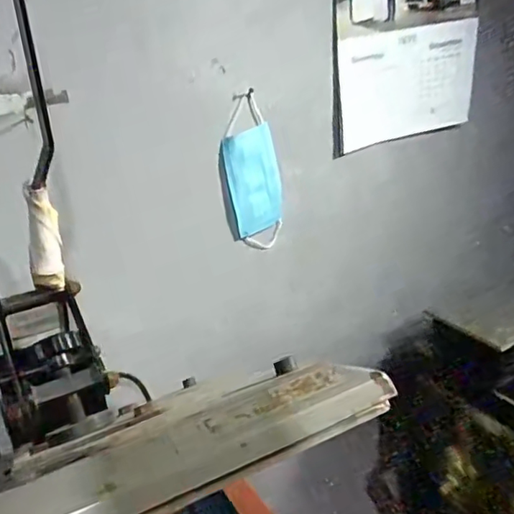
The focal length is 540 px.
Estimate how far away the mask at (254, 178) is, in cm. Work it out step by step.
Opposite edges: (239, 93), (262, 250)
Real size ≈ 25.9 cm
Apparent size = √((262 - 239)² + (250 - 93)²) = 159 px
Depth = focal length · real size / apparent size = 540 · 25.9 / 159 = 88.0 cm
